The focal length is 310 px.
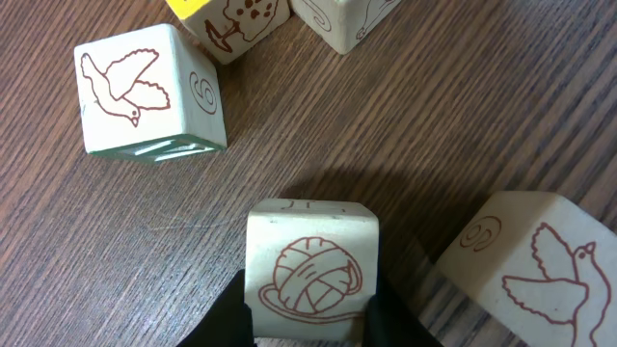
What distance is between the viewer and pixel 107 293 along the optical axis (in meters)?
0.111

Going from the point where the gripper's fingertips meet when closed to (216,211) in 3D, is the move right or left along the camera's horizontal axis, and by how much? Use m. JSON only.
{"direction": "left", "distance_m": 0.031}

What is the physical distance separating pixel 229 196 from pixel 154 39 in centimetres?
5.2

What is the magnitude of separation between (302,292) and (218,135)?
0.181 feet

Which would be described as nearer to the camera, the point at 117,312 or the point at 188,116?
the point at 188,116

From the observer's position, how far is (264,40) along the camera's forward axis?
10.9 centimetres

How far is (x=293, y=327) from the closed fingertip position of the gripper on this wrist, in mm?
20

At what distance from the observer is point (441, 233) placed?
0.323 ft

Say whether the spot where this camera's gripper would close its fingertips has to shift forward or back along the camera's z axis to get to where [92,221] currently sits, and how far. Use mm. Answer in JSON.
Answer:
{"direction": "forward", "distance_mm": 19}

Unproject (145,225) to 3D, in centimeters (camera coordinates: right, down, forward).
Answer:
(-5.9, 1.8, 11.1)

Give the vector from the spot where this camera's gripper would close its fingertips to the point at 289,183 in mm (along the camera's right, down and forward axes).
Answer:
(-6, -31, 10)

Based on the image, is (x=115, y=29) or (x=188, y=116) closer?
(x=188, y=116)

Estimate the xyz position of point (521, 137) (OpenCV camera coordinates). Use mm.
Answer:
(66, -12, 97)

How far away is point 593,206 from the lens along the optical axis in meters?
0.093

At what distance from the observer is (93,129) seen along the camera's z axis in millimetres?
82

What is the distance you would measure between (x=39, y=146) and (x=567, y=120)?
0.185 m

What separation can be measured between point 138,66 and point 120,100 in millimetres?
10

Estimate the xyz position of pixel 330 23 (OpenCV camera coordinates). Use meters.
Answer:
(0.006, -0.044, 0.091)

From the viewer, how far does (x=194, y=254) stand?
108 millimetres

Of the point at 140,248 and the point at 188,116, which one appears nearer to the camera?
the point at 188,116

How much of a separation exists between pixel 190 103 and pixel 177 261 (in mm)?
57

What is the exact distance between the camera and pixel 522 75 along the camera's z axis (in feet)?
0.321

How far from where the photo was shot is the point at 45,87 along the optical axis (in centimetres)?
11.9

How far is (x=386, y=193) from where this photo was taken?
101 millimetres

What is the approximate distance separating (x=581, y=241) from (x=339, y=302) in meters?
0.054
